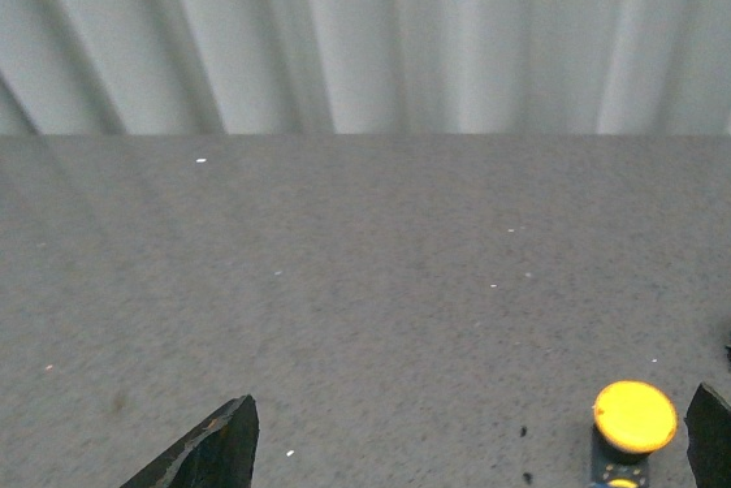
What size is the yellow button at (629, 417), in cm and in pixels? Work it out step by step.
Real size ≈ 3.8 cm
Edge pixels: (595, 417), (675, 417)
Size in pixels = 675 - 595 = 80 px
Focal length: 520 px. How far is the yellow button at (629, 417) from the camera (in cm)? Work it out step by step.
Distance from the camera = focal length * real size / size in pixels = 520 * 3.8 / 80 = 24.7 cm
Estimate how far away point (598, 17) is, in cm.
52.5
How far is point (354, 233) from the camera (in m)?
0.510
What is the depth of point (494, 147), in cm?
61.4
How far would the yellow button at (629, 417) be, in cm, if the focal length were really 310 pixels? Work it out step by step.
Distance from the camera = focal length * real size / size in pixels = 310 * 3.8 / 80 = 14.7 cm
